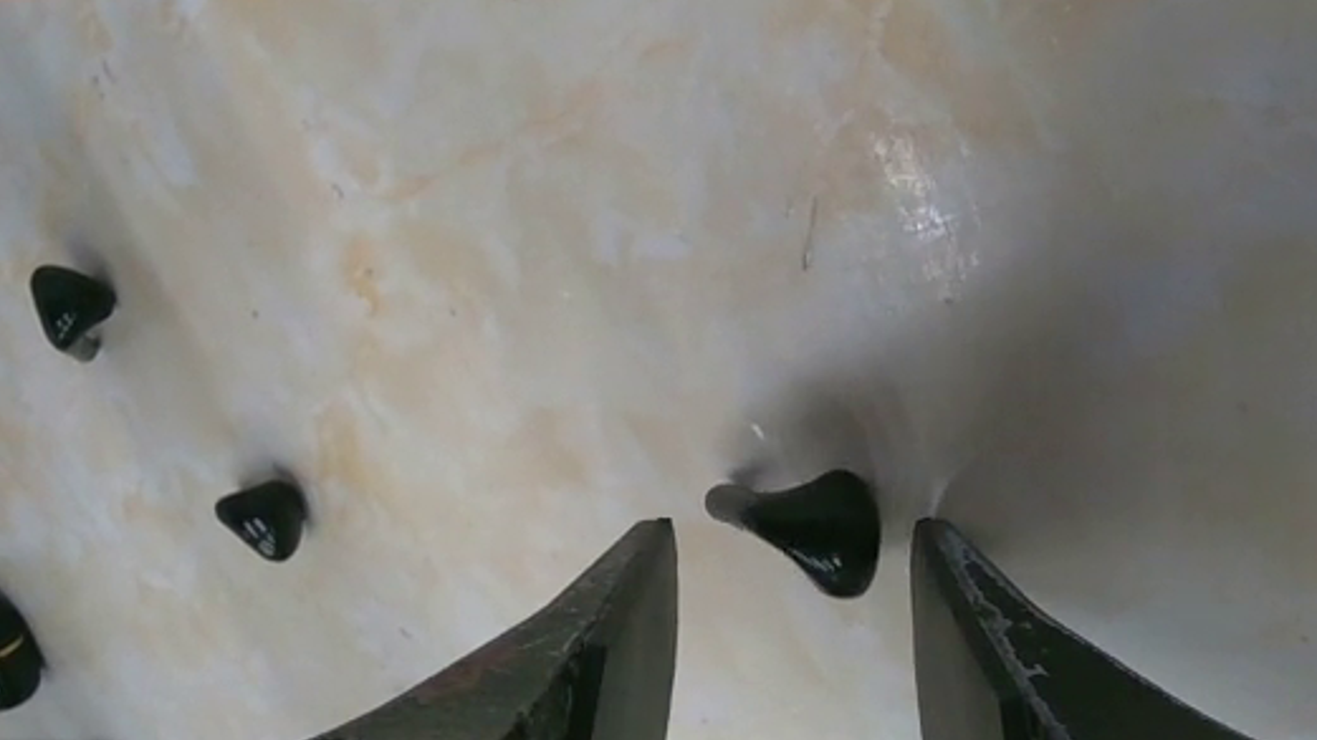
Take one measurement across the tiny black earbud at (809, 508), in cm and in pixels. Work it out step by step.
Real size ≈ 1.4 cm
Opposite edges: (781, 550), (835, 471)
Size in pixels = sqrt((835 - 781)^2 + (550 - 471)^2) = 96 px
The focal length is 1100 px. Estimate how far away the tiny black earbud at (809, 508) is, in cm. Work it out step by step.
Depth = focal length * real size / size in pixels = 1100 * 1.4 / 96 = 16.0 cm
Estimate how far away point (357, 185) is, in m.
0.19
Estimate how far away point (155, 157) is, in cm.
21.8
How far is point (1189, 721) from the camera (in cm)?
8.2
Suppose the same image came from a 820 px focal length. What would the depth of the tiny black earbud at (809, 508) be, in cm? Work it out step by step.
Depth = focal length * real size / size in pixels = 820 * 1.4 / 96 = 12.0 cm
